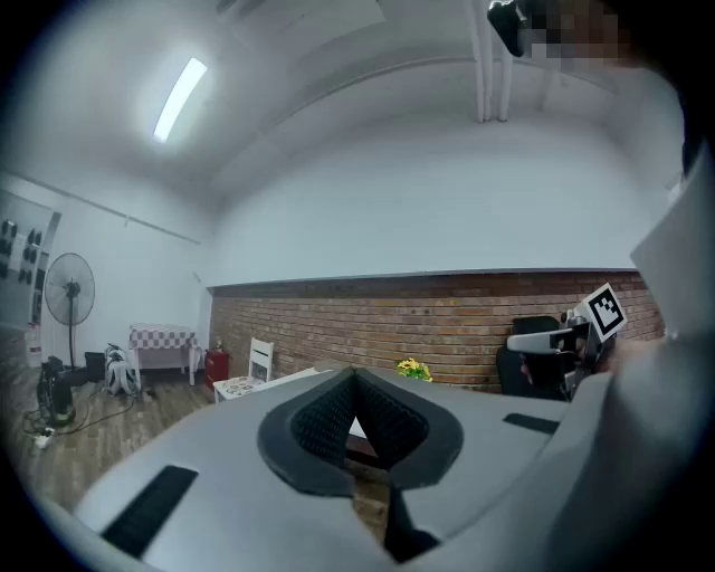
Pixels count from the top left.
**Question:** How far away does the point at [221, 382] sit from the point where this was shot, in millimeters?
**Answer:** That's 1184 millimeters.

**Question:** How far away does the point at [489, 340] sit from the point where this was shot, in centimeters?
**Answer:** Close to 82 centimeters.

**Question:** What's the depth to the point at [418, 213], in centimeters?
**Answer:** 100 centimeters from the camera.

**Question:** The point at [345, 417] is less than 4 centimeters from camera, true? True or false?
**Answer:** False.

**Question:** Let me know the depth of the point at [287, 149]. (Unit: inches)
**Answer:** Its depth is about 68 inches.

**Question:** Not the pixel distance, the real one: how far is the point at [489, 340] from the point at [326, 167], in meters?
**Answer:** About 1.96 meters, straight-line.

